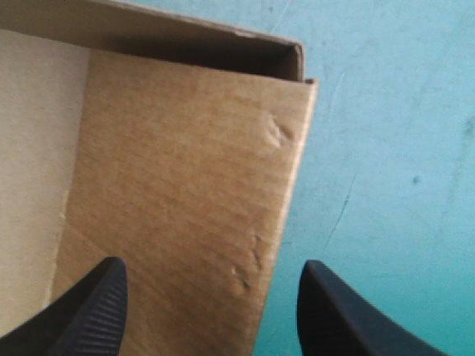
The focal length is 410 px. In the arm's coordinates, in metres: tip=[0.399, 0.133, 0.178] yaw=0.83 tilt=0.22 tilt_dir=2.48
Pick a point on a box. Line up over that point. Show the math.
Box: pixel (158, 176)
Where the gripper would land: (213, 288)
Error right in the image ≈ -0.018 m
Error up in the image ≈ 0.031 m
Image right, in the arm's axes = (cos(yaw), sin(yaw)) = (cos(0.83), sin(0.83)) = (0.675, 0.738)
Image up, in the arm's axes = (-sin(yaw), cos(yaw)) = (-0.738, 0.675)
Move = error right × image right + error up × image up = -0.018 × (0.675, 0.738) + 0.031 × (-0.738, 0.675) = (-0.035, 0.008) m
Target = tip + move = (0.399, 0.133) + (-0.035, 0.008) = (0.364, 0.141) m
Distance to move = √((-0.035)² + 0.008²) = 0.036 m
Lined up already (within 0.02 m)? 0.036 ≥ 0.02, so no
